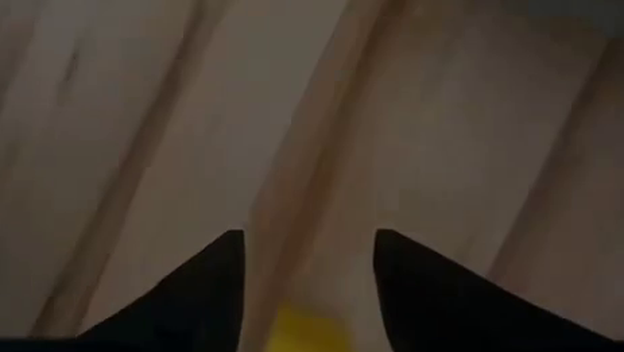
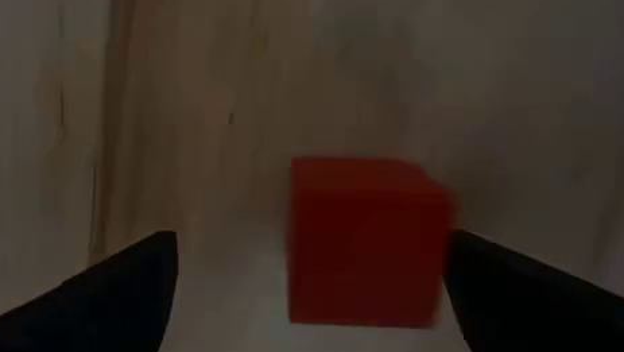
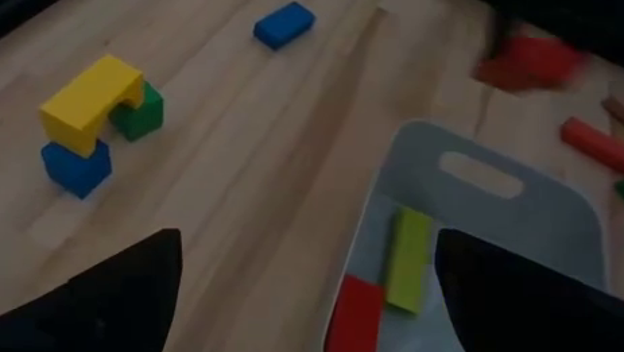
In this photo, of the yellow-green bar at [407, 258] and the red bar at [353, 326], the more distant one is the yellow-green bar.
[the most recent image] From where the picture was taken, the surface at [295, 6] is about 43 cm away.
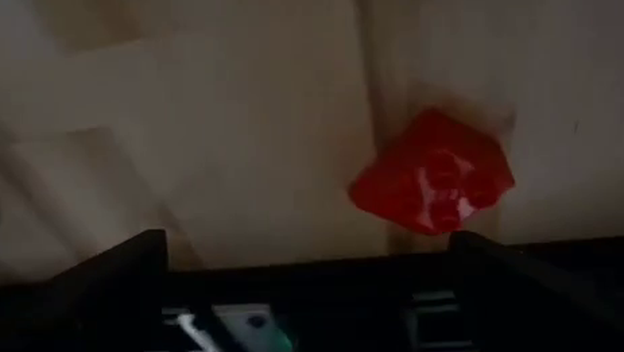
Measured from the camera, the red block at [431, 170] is 14 cm away.
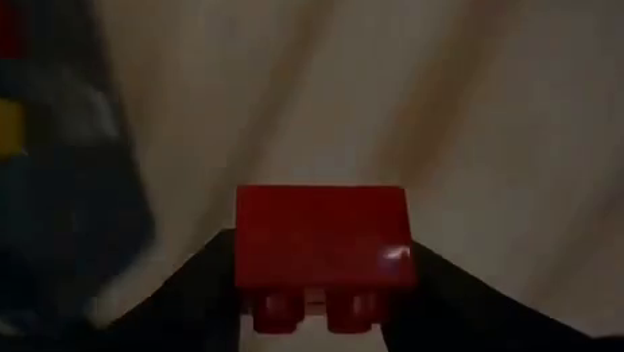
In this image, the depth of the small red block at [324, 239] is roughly 8 cm.
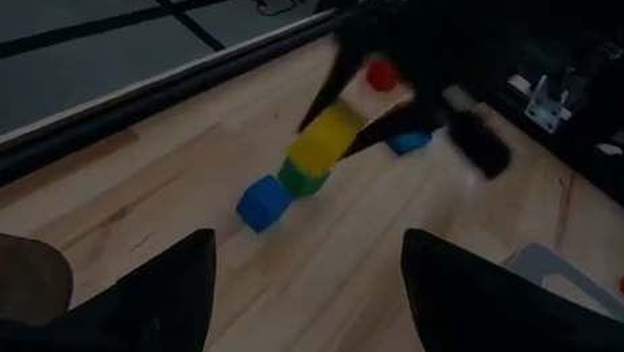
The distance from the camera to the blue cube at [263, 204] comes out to 34 cm.
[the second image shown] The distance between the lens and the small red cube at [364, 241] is 8 cm.
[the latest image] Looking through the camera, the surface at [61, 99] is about 138 cm away.
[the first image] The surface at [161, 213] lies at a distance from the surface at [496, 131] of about 13 cm.
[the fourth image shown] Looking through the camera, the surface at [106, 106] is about 15 cm away.
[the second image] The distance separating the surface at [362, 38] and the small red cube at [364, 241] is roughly 5 cm.
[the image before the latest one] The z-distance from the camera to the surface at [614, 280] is 20 cm.
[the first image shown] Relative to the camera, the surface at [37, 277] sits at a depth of 17 cm.
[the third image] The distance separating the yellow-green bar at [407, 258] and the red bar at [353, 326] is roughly 7 cm.
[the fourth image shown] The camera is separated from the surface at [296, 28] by 13 cm.
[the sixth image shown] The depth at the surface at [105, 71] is 155 cm.
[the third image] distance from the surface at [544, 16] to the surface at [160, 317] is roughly 61 cm
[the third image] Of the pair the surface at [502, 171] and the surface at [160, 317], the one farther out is the surface at [502, 171].
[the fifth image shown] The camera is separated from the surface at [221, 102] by 22 cm.
